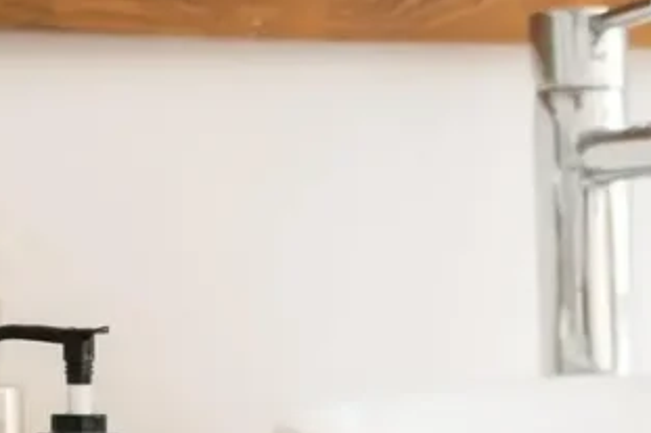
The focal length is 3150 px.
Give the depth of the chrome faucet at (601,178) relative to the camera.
The chrome faucet at (601,178) sits about 148 cm away.

